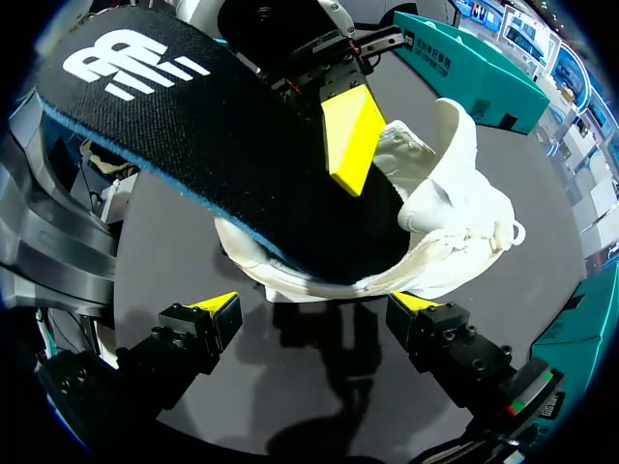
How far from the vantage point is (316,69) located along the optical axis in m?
0.10

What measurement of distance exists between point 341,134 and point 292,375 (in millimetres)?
200

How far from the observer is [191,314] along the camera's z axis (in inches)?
2.55

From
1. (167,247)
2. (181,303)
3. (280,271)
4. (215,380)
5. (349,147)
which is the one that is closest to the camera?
(349,147)

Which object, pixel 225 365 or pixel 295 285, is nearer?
pixel 295 285

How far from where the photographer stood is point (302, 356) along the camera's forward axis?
163mm

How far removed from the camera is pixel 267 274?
0.353ft

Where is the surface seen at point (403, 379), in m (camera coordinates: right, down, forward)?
(0.088, 0.154, 0.143)

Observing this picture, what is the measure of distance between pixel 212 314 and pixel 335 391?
154 millimetres

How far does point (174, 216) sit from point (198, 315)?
0.744 ft

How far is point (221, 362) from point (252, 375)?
1.46 inches

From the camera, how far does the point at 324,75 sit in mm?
97

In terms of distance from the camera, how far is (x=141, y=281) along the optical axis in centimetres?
19.9

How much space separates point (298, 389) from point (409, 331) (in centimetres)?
14.1

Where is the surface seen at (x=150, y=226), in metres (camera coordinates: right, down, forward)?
(-0.240, 0.006, 0.231)

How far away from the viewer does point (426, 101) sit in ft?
0.97

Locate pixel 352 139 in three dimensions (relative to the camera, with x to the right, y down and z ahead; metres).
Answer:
(0.015, -0.033, 0.076)

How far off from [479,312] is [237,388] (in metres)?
0.27

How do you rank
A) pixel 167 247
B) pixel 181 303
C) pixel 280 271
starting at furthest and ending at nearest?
1. pixel 167 247
2. pixel 181 303
3. pixel 280 271

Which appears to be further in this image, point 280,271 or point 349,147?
point 280,271

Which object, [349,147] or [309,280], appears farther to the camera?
[309,280]

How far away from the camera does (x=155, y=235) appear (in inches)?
8.87

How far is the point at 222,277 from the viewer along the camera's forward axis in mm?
199
